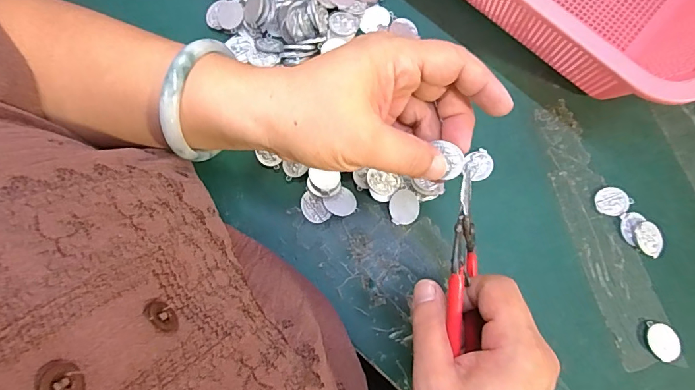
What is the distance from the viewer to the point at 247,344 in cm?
17.9

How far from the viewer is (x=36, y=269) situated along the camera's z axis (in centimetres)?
14.0

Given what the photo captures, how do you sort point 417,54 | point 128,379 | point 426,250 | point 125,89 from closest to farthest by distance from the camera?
point 128,379 < point 417,54 < point 125,89 < point 426,250

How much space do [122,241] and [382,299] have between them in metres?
0.18

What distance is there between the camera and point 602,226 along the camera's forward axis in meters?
0.30

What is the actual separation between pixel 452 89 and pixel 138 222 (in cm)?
16.6

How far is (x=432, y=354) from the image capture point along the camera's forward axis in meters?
0.21

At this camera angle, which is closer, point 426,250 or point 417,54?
point 417,54

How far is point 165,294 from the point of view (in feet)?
0.55

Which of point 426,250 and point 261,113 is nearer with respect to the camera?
point 261,113

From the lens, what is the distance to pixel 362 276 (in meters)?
0.30

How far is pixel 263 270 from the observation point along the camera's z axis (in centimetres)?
27.0

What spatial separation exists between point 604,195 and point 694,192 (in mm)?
70

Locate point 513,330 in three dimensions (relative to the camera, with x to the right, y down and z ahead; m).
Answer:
(0.082, 0.067, 0.203)

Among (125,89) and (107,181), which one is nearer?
(107,181)

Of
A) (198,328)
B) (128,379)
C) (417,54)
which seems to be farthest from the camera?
(417,54)

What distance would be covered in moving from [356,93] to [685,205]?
0.918 feet

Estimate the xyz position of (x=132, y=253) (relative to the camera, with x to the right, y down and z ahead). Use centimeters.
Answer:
(-8.4, 2.3, 16.5)

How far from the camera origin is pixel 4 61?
207 mm

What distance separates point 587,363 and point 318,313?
0.627 ft

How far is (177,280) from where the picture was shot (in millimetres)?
178

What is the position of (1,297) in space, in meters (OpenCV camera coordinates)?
(-0.106, 0.032, 0.131)

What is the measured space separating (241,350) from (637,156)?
0.32m
